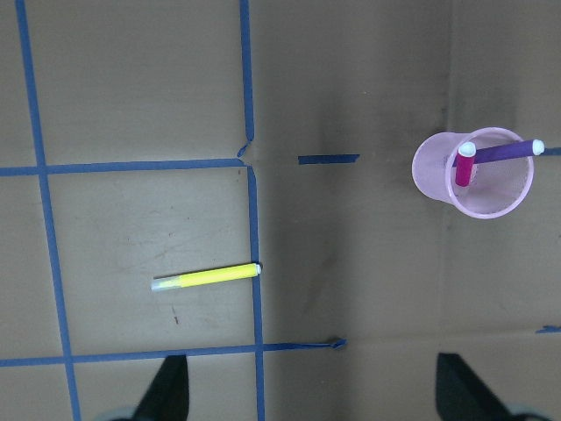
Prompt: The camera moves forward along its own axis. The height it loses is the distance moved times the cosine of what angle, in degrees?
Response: 11

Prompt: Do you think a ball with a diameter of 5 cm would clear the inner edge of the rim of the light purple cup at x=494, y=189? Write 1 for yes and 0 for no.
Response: 1

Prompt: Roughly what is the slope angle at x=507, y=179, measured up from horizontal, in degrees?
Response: 86

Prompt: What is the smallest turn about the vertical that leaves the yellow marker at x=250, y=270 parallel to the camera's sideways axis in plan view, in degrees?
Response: 8

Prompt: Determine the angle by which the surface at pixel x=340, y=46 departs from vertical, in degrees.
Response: 90

